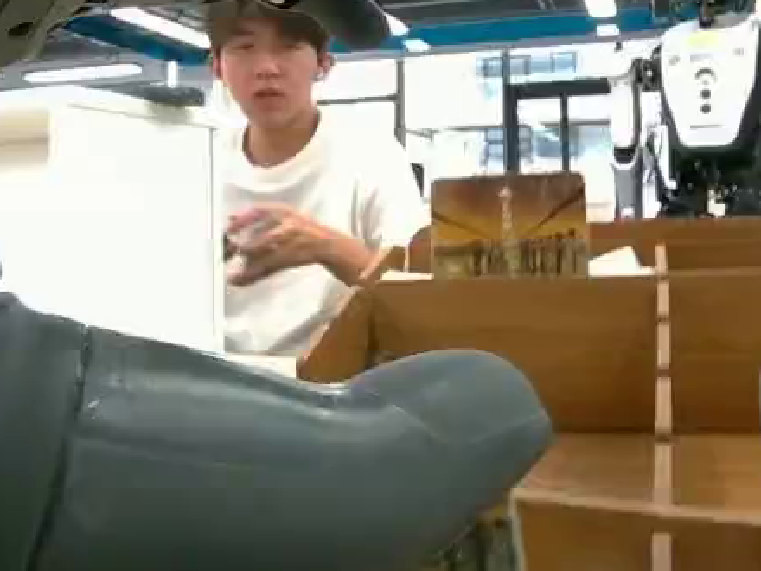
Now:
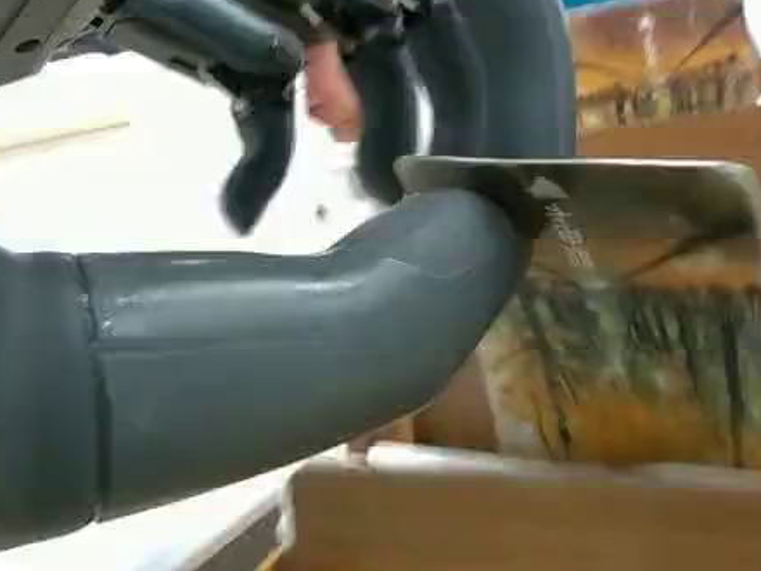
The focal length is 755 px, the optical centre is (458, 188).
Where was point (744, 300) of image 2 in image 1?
[481, 527]
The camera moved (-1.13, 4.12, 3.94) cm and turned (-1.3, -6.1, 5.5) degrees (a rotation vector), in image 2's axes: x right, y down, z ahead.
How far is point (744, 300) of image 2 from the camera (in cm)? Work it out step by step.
In image 1: (481, 527)
Lens distortion: small
With the camera's turn undone = (481, 527) rotated by (1.3, 6.1, -5.5) degrees = (593, 503)
Shift in y = 503 - 300 = 203 px
Pixels from centre = 503 - 188 = 315 px
Depth = (focal length × move down - pixels from centre × move ahead) / shift = (755 × 4.12 - 315 × 3.94) / 203 = (3110.6 - 1241.1) / 203 = 1869.5 / 203 = 9.2 cm
